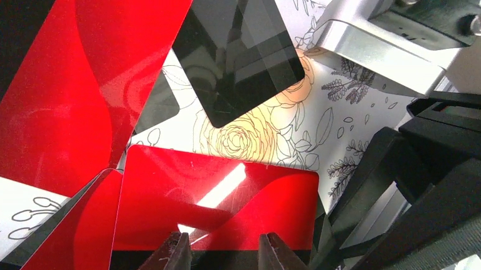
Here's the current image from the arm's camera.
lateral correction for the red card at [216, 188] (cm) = left: 0.3
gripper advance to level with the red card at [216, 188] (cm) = 1.7
